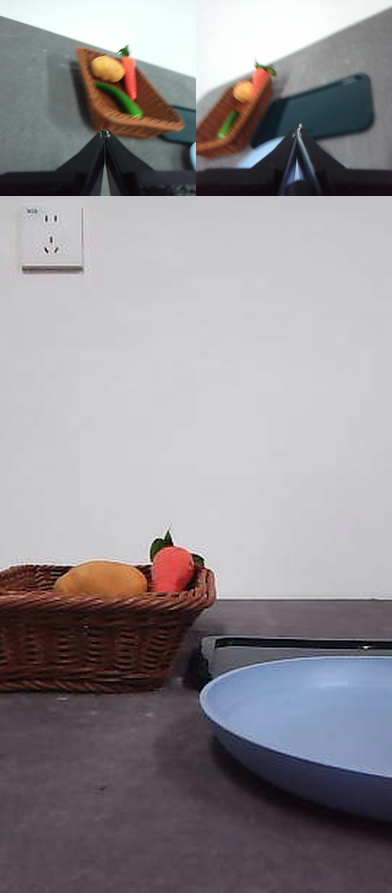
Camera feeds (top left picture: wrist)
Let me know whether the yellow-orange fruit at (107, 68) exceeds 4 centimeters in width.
Yep.
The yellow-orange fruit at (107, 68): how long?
Approximately 9.3 centimeters.
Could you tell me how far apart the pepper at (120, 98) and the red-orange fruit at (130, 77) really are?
Approximately 10.3 centimeters.
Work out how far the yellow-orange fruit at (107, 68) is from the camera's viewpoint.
Approximately 46.5 centimeters.
